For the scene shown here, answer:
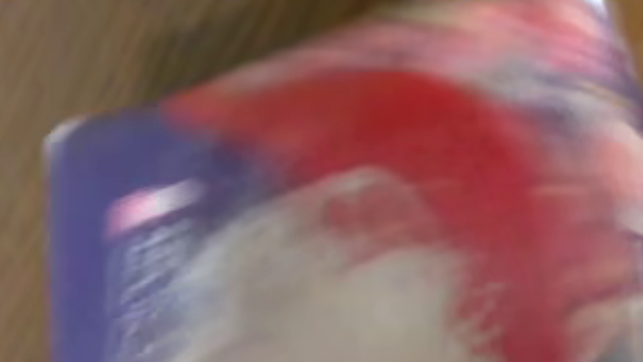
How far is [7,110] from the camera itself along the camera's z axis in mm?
223

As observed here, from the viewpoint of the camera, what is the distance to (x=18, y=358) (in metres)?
0.21

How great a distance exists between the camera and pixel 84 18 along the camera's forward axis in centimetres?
21.6

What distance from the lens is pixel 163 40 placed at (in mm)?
205

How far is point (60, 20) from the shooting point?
220 mm

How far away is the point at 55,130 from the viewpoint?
0.703 feet

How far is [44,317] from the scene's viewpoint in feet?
0.69

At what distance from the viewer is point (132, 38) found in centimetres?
20.9
